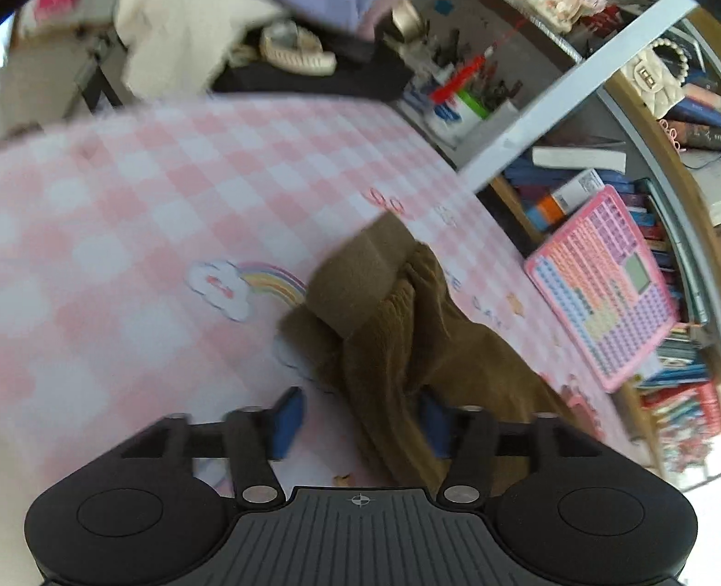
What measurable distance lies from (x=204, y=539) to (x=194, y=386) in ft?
0.371

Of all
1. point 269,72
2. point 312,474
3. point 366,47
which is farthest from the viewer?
point 366,47

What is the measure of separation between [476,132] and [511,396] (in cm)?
48.0

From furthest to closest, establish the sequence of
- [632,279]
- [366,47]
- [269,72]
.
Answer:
[632,279] > [366,47] > [269,72]

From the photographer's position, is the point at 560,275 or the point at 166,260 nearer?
the point at 166,260

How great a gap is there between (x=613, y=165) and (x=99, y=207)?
60.8 centimetres

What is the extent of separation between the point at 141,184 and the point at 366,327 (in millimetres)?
164

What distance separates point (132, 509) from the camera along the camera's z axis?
45 mm

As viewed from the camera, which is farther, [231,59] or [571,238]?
[571,238]

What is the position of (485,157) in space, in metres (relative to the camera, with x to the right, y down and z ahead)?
(0.194, -0.215, 0.488)

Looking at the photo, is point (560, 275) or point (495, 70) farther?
point (495, 70)

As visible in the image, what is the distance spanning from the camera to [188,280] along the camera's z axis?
169 mm

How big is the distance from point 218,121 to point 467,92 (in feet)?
1.523

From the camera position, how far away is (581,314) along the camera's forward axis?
479mm

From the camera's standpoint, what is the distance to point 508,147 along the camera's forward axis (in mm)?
462

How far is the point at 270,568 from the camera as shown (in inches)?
1.52

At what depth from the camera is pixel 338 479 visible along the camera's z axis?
6.31 inches

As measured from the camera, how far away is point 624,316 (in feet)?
1.530

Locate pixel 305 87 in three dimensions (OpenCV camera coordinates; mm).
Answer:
(-63, -238, 344)

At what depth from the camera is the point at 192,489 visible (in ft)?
0.181

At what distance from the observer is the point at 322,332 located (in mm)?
199

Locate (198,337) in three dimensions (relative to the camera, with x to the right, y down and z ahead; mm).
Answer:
(-81, 21, 157)

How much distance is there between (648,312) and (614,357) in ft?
0.346
